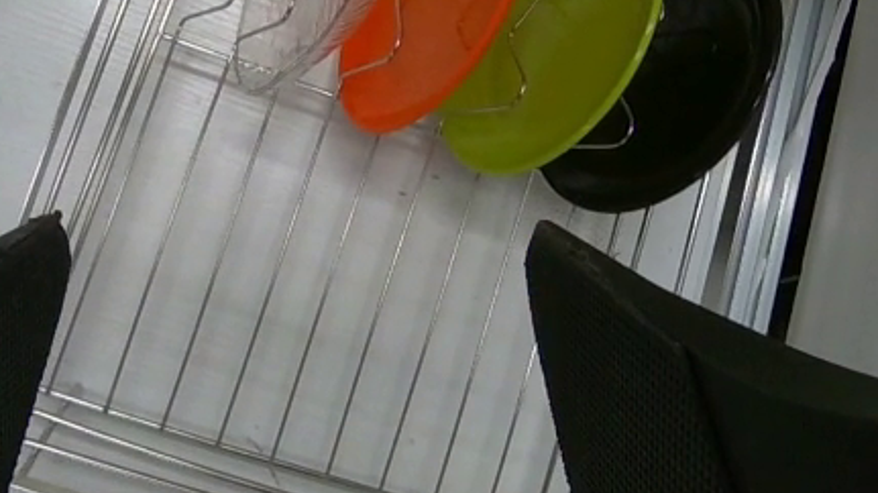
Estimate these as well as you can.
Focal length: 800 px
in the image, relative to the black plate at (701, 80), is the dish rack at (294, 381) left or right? left
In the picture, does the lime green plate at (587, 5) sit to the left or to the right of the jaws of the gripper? right
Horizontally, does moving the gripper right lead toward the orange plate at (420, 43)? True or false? true
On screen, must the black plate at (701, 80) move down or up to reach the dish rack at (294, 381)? down
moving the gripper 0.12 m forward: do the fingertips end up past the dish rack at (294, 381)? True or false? true
